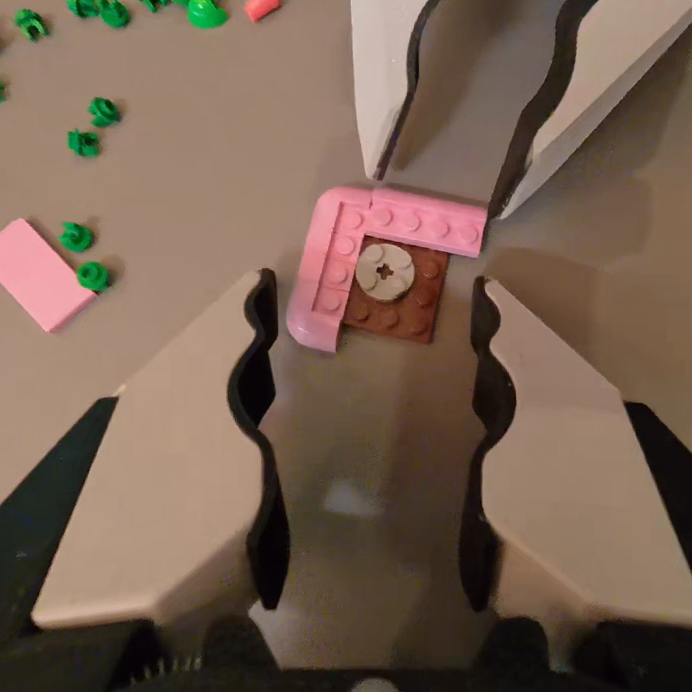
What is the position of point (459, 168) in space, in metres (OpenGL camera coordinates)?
(0.035, 0.053, -0.163)

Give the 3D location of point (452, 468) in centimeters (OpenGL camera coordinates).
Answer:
(2.9, -3.2, -14.4)

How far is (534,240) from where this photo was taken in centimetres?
15.7

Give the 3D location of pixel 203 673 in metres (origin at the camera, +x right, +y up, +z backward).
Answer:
(-0.014, -0.032, -0.057)

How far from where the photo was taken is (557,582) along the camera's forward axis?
0.211 ft

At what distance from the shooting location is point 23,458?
150mm

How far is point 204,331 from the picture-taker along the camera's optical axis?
0.367ft

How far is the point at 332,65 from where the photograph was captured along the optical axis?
172 millimetres

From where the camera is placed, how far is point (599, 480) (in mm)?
76

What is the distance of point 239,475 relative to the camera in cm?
8.1

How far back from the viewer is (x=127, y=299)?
15.9cm

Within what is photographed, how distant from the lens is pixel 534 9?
173mm
